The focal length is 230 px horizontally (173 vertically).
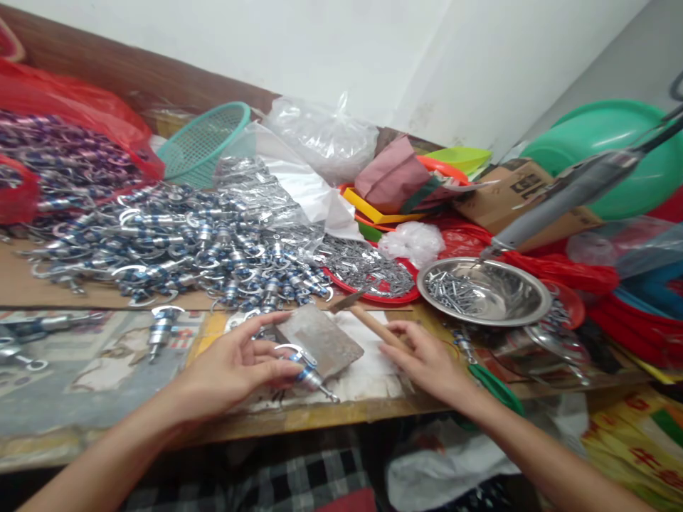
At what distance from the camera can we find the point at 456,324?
0.42m

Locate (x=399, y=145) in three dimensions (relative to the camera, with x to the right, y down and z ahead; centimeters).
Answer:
(11.7, -29.6, 46.1)

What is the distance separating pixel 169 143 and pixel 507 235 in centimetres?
80.6

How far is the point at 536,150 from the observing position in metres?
0.49

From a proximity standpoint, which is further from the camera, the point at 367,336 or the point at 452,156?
the point at 452,156

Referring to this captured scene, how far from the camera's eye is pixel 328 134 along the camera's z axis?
496 millimetres

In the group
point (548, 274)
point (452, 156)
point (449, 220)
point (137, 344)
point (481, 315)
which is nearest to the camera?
point (137, 344)

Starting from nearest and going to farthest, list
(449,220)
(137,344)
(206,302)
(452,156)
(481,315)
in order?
(137,344), (206,302), (481,315), (449,220), (452,156)

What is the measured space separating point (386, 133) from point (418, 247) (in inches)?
19.50

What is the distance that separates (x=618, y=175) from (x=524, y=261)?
33.3 centimetres

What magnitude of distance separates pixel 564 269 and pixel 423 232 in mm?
300

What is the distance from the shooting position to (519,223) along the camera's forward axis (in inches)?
11.44

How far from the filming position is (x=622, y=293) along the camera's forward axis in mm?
490

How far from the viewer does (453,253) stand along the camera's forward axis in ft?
1.75

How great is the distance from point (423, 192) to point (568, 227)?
0.33 m

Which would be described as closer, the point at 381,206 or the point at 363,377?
the point at 363,377

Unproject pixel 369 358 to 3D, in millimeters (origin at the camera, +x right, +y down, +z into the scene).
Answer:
(38, 188, 307)

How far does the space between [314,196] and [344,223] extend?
0.10 m

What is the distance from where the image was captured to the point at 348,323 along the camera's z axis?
35.6 centimetres

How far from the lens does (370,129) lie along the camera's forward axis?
0.58m

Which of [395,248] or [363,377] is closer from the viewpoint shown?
[363,377]

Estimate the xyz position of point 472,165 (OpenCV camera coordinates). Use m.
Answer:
(0.368, -0.336, 0.639)

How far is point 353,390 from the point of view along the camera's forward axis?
0.881 feet
